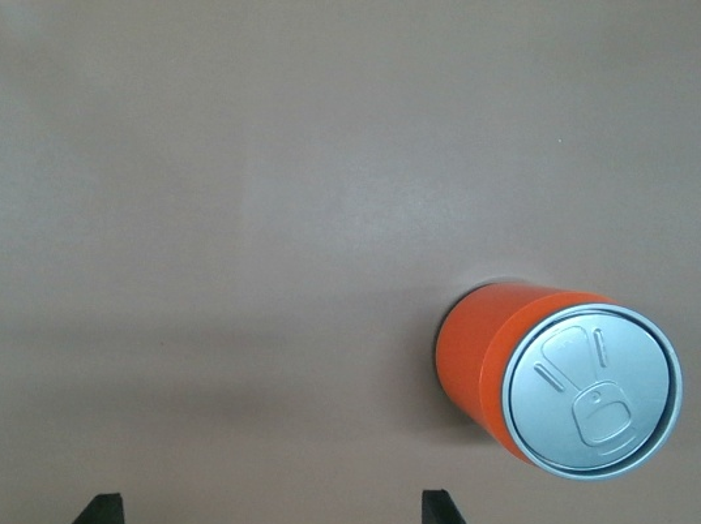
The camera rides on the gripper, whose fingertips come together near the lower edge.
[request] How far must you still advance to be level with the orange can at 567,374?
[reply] 0.280m
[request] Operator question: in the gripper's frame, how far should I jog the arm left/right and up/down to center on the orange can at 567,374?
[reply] 0.245m right, 0.027m down
